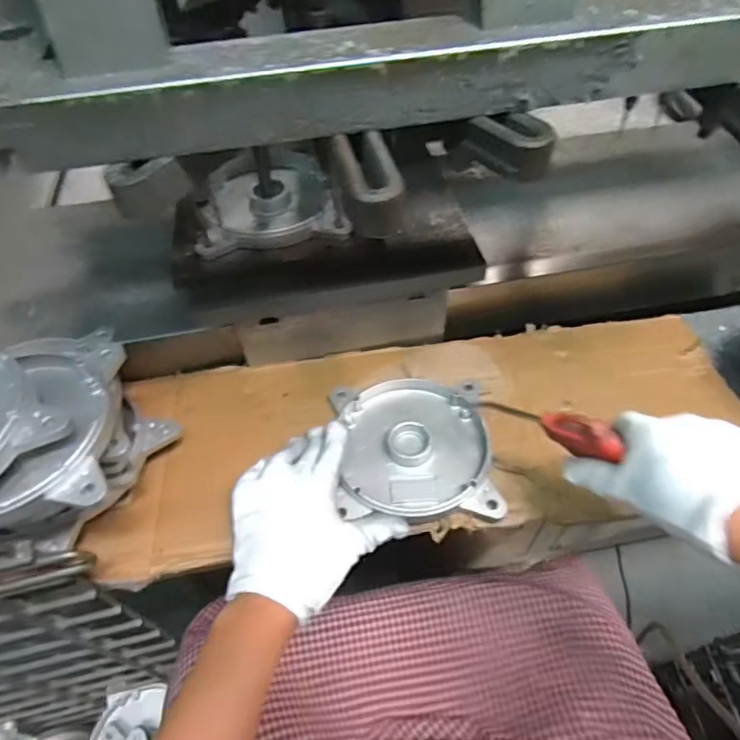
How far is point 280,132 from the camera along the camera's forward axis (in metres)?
0.317

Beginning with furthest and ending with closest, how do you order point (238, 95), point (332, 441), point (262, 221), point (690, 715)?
point (690, 715) → point (262, 221) → point (332, 441) → point (238, 95)

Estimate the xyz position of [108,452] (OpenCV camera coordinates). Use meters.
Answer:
(-0.194, 0.061, 0.396)

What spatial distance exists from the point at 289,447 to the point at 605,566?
3.337 ft

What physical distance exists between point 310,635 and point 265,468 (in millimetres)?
241

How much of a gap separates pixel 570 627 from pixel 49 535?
491 millimetres

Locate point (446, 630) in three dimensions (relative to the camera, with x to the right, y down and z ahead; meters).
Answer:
(0.083, 0.284, 0.584)

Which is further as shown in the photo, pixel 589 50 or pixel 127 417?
pixel 127 417

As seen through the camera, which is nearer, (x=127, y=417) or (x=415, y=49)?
(x=415, y=49)

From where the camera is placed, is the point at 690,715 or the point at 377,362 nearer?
the point at 377,362

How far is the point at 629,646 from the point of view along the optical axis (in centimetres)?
53.6

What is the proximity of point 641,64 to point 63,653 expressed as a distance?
0.711 m

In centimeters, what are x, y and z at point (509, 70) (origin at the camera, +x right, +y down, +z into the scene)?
(8.1, -17.4, 31.0)

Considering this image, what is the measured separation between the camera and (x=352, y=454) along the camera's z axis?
477 millimetres

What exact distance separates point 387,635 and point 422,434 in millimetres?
258

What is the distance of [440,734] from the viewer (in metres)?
0.496

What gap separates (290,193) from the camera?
1.812ft

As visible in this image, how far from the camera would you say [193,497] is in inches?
18.91

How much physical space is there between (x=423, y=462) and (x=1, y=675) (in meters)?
0.490

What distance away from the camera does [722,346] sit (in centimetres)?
57.5

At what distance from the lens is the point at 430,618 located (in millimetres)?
595

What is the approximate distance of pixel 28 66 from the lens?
30.0cm

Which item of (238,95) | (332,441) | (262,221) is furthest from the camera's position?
(262,221)
